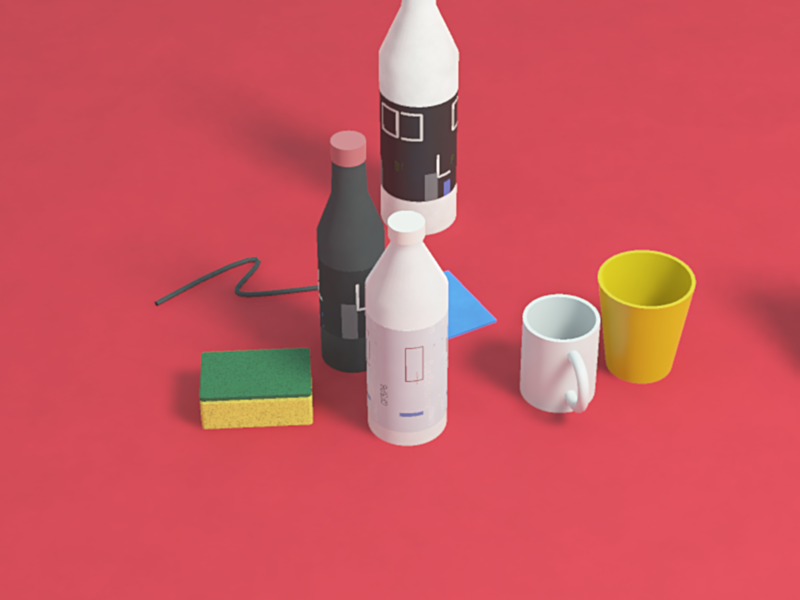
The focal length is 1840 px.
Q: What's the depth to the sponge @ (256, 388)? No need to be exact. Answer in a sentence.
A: Looking through the camera, the sponge @ (256, 388) is about 1.6 m away.
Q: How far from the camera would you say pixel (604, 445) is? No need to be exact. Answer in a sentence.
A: Relative to the camera, pixel (604, 445) sits at a depth of 1.6 m.
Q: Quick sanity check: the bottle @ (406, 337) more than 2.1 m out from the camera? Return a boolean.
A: False
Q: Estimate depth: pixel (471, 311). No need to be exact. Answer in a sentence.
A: Pixel (471, 311) is at a depth of 1.7 m.
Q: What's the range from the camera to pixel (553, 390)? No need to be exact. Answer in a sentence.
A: Pixel (553, 390) lies at roughly 1.6 m from the camera.
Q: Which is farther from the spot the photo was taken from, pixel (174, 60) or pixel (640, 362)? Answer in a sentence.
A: Checking pixel (174, 60) against pixel (640, 362), the farther from the camera turns out to be pixel (174, 60).
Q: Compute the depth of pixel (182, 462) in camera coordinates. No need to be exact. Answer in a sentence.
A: Looking through the camera, pixel (182, 462) is about 1.6 m away.
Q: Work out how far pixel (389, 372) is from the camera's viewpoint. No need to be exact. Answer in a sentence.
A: Seen from the camera, pixel (389, 372) lies at a depth of 1.5 m.
